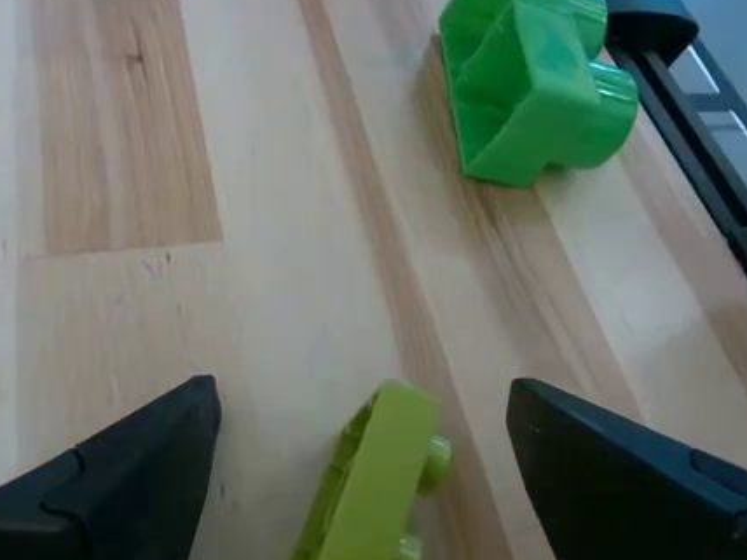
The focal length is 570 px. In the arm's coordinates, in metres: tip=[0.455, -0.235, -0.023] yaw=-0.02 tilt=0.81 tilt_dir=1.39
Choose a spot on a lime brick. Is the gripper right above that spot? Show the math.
Lime brick: at (369, 501)
Spot straight below the gripper: (371, 405)
Error right in the image: about -0.005 m
Error up in the image: about -0.019 m
Image right, in the arm's axes = (cos(yaw), sin(yaw)) = (cos(-0.02), sin(-0.02)) = (1.000, -0.020)
Image up, in the arm's axes = (-sin(yaw), cos(yaw)) = (0.020, 1.000)
Move = error right * image right + error up * image up = -0.005 * (1.000, -0.020) + (-0.019) * (0.020, 1.000) = (-0.005, -0.019) m
Goal = tip + move = (0.455, -0.235) + (-0.005, -0.019) = (0.450, -0.254) m
Length of the move = sqrt((-0.005)^2 + (-0.019)^2) = 0.01965 m
Lined up (within 0.02 m)? 0.01965 < 0.02, so yes
